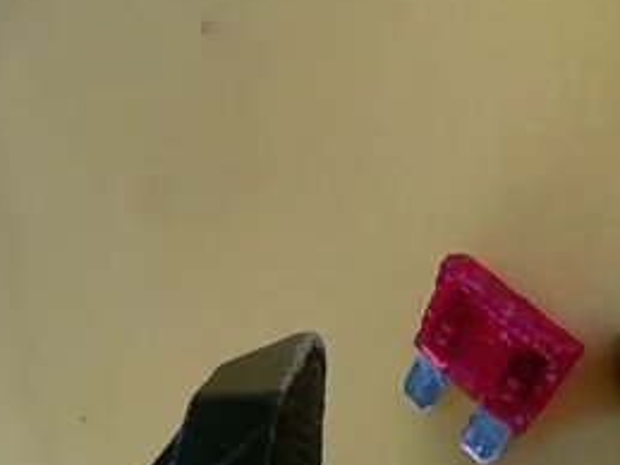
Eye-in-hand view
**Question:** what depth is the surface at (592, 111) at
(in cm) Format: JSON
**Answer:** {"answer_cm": 10.2}

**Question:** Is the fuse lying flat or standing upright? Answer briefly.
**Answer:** Lying flat

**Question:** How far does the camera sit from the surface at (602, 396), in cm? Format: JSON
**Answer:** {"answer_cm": 9.6}

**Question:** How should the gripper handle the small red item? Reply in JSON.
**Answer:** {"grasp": "by the plastic body", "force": "gentle", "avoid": "bending the metal prongs"}

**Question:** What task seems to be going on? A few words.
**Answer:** Reaching to pick something up

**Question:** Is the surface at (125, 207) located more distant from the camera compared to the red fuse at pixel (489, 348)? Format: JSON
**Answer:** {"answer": true}

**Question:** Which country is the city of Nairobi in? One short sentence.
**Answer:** Nairobi is in Kenya.

